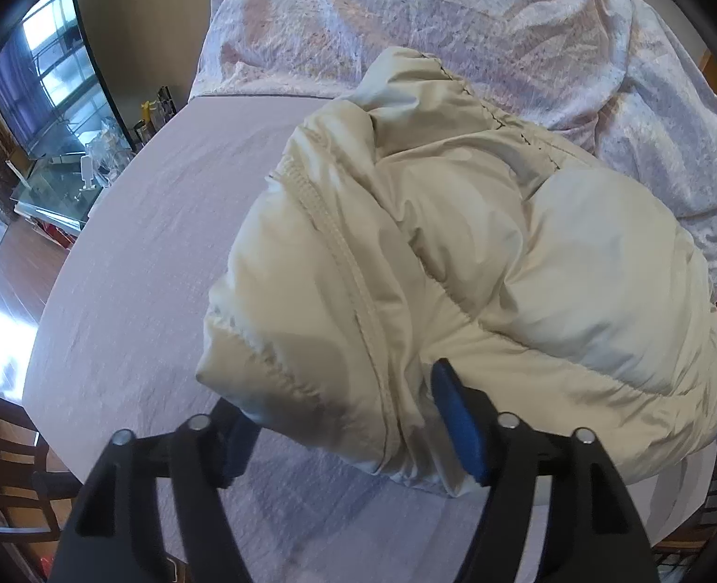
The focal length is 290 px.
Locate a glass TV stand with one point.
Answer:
[61,176]

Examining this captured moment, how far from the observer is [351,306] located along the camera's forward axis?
9.4 cm

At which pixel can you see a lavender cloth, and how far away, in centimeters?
[136,269], 19.3 centimeters

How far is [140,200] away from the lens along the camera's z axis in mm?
218

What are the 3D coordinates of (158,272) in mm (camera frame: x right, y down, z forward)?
(-163, -16, 193)

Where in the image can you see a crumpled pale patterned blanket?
(496,50)

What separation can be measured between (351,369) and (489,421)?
46 millimetres

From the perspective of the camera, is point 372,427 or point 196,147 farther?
point 196,147

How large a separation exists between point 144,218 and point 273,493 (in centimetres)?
25.7

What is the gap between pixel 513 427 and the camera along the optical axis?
6.7cm

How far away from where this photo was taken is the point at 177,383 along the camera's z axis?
0.17 metres

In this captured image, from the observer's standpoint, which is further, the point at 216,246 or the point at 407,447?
the point at 216,246

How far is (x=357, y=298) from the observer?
96 millimetres

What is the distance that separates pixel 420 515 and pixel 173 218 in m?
0.30

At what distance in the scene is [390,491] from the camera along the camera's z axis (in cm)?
14.6

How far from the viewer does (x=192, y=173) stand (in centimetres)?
23.1

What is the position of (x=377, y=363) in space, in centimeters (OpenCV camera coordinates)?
(0.6, 2.5, 9.6)

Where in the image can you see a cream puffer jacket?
[472, 269]

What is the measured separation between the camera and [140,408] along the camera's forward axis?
156 millimetres

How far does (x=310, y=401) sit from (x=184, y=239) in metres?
0.19

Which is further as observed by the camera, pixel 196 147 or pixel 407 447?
pixel 196 147
